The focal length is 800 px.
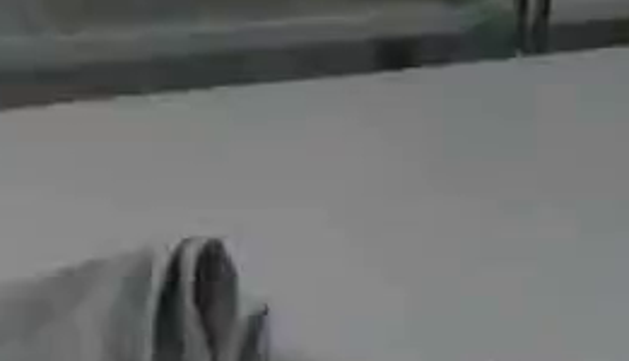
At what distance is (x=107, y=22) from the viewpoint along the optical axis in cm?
119.6

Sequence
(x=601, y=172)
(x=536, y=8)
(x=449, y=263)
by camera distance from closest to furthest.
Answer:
(x=449, y=263), (x=601, y=172), (x=536, y=8)

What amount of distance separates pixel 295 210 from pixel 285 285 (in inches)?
3.26

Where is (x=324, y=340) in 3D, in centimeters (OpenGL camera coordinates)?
(0.4, -6.5, -32.3)

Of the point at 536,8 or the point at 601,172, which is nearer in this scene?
the point at 601,172

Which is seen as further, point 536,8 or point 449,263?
point 536,8

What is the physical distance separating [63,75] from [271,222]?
3.728 feet

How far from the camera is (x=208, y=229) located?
417mm

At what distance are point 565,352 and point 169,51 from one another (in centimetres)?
94.8

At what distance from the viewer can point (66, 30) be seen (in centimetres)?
115.8

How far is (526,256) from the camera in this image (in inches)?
15.56

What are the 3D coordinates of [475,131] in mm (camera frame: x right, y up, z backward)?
(116, 35, -574)

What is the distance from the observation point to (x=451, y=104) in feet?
2.090

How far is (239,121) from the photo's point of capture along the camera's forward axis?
0.584 meters

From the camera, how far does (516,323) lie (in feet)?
1.104

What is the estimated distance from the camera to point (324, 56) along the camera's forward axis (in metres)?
1.637

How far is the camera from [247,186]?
47.3cm

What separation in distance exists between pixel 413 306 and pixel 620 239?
13.4 centimetres

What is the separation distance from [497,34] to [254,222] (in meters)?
1.011

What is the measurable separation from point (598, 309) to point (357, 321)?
4.23 inches

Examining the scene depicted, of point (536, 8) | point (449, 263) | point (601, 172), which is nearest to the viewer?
point (449, 263)

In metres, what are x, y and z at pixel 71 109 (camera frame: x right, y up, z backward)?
(-0.187, 0.054, -0.610)
